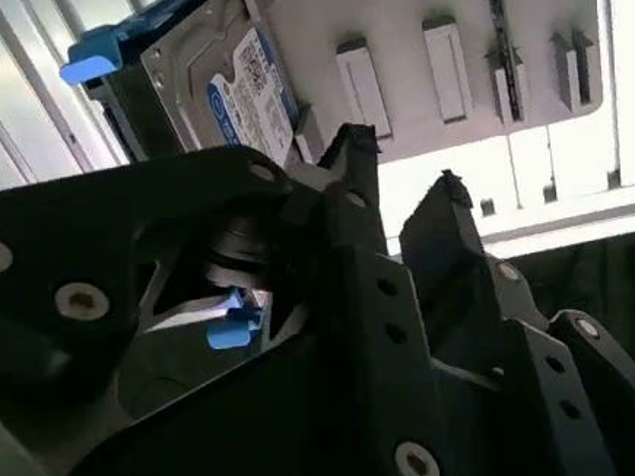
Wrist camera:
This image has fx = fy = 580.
**Question:** Camera distance of the disk located at (x=225, y=88)?
**Answer:** about 227 millimetres

**Question:** Let me know the depth of the surface at (x=602, y=349).
**Answer:** about 108 millimetres

**Question:** Find out if the surface at (x=9, y=265) is farther than 200 millimetres from the camera
Answer yes or no.
**Answer:** no

**Question:** Tell me the distance between the camera and the surface at (x=405, y=435).
**Answer:** about 66 millimetres

